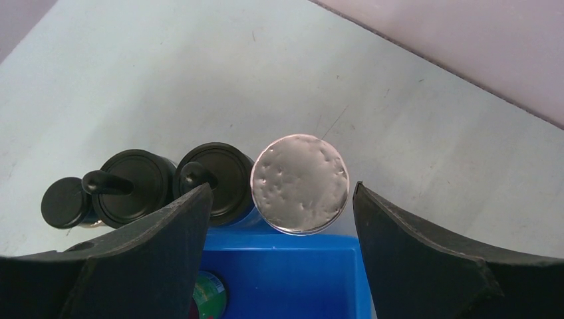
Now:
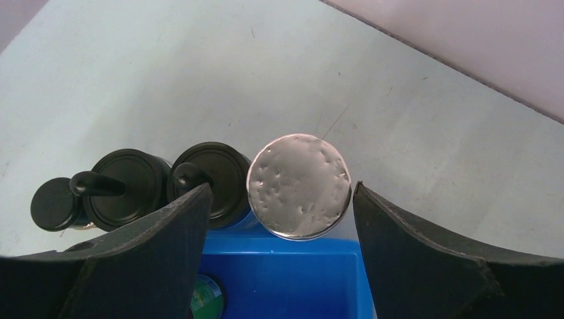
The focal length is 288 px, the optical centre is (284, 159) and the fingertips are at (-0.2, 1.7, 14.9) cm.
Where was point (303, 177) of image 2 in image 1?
[304, 175]
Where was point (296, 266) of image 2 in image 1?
[296, 263]
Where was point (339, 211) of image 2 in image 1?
[338, 207]
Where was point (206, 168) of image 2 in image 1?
[211, 167]
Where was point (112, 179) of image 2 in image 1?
[120, 178]
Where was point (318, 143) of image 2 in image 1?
[318, 143]
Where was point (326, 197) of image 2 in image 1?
[325, 194]
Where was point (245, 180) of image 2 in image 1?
[248, 178]
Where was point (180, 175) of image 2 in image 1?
[187, 173]
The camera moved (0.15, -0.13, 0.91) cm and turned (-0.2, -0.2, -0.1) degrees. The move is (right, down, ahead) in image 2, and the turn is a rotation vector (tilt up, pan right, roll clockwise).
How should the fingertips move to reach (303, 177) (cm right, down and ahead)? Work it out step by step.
Same point in image 1: (304, 175)
Lens distortion: small
Corrected for the turn = (304, 175) rotated by (0.2, 0.2, 0.1) degrees = (305, 174)
Shift in y = 174 − 177 = -3 px, too small to triangulate
Depth by eye ≈ 15.4 cm
Right of the camera = (x − centre x) × depth / focal length = (303 − 284) × 15.4 / 288 = 1.0 cm
Down from the camera = (y − centre y) × depth / focal length = (177 − 159) × 15.4 / 288 = 1.0 cm
From the fingertips = (right, down, depth) − fingertips = (1.0, 1.0, 15.4) − (-0.2, 1.7, 14.9) = (1.2, -0.7, 0.5) cm
If I closed now, would that point be between the fingertips? maybe
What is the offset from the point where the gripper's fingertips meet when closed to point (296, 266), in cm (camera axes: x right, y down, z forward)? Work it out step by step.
Same point in image 1: (296, 263)
Lens distortion: small
Corrected for the turn = (296, 263) rotated by (0.2, 0.2, 0.1) degrees = (297, 262)
Shift in y = 262 − 266 = -4 px, too small to triangulate
Depth by eye ≈ 28.0 cm
Right of the camera = (x − centre x) × depth / focal length = (296 − 284) × 28.0 / 288 = 1.2 cm
Down from the camera = (y − centre y) × depth / focal length = (266 − 159) × 28.0 / 288 = 10.4 cm
From the fingertips = (right, down, depth) − fingertips = (1.2, 10.4, 28.0) − (-0.2, 1.7, 14.9) = (1.4, 8.7, 13.1) cm
If I closed now, would that point be between the fingertips? no
